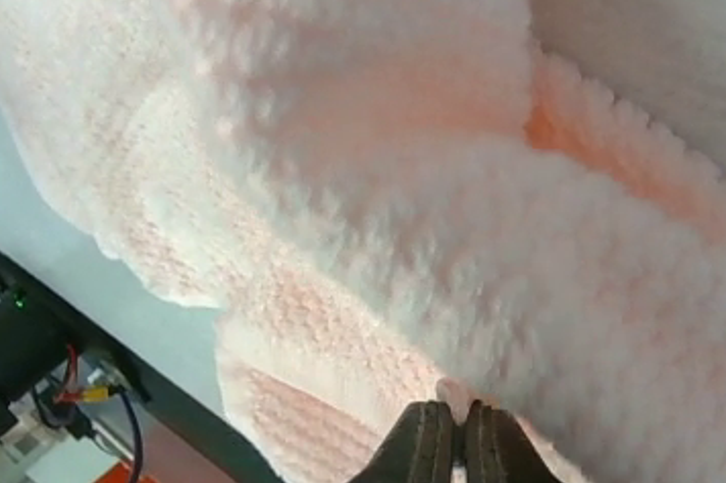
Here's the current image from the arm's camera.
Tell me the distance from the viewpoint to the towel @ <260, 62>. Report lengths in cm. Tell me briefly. It's 11.2 cm away.
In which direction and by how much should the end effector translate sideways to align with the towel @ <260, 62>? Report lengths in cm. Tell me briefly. Just about 2.5 cm to the left.
